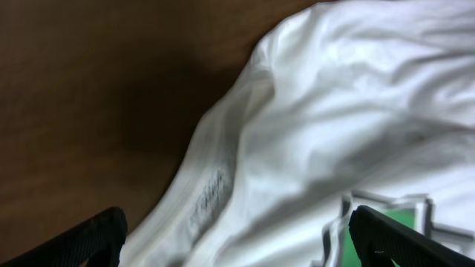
Query: In the direction the gripper is pointing, how far off is the white garment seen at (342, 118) in centimeters? Answer in a sentence.
Result: The axial distance from the jaws to the white garment is 13.2 cm.
Query: Which way, and how far, should the hand shift sideways to be centered on the white garment in centimeters? Answer in a sentence.
Result: Relative to the jaws, the side-to-side position of the white garment is 9.4 cm to the right.
